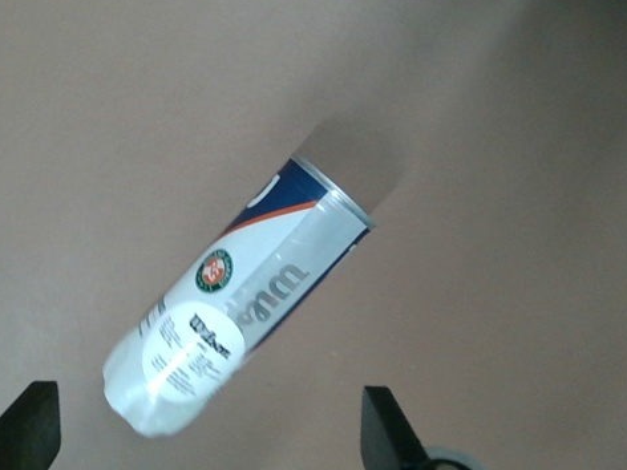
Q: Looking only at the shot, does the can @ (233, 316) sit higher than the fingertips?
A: yes
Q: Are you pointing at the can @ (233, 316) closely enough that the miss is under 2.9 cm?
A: yes
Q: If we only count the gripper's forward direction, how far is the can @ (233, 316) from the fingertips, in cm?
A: around 15.8 cm
